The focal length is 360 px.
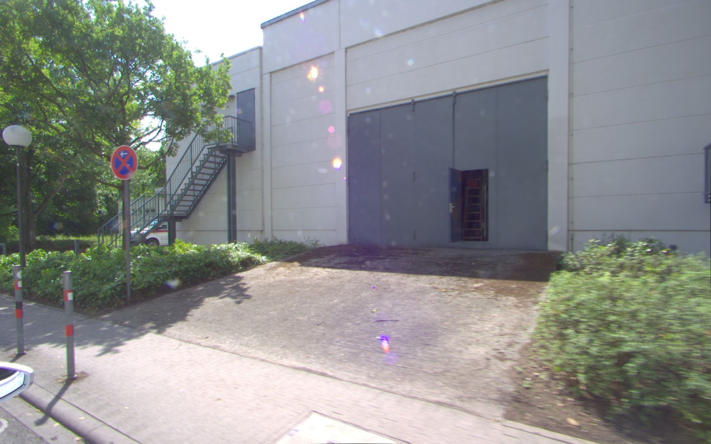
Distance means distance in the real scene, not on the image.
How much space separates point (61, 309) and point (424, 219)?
8.52 m

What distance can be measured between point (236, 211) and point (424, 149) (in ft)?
24.5

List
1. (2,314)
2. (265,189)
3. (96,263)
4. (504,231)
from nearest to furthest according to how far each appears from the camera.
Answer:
1. (2,314)
2. (96,263)
3. (504,231)
4. (265,189)

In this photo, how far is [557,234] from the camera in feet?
28.5

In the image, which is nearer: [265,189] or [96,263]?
[96,263]

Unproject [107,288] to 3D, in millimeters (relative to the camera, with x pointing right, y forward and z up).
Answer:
(-4475, 6543, -1037)

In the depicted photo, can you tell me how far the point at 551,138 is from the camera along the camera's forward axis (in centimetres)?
871

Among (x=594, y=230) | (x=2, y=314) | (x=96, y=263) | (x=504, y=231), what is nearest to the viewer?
(x=2, y=314)

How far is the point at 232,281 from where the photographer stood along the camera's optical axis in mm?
7624

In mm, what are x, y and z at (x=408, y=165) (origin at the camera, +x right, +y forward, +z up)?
(1556, 10811, 1817)

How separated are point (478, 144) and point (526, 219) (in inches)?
89.5

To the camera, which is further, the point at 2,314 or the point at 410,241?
the point at 410,241

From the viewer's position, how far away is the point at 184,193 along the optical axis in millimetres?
16416

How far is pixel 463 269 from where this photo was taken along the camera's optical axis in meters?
7.27

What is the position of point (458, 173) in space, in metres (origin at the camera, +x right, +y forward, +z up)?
(2.73, 9.66, 1.42)

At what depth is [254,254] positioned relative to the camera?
932cm

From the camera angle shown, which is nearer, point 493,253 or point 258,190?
point 493,253

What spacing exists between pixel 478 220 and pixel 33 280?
11.6 m

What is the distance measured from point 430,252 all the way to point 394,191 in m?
2.55

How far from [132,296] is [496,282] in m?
6.54

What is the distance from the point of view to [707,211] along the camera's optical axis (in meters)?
7.32

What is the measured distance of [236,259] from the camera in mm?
8655

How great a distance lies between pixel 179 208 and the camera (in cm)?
1668
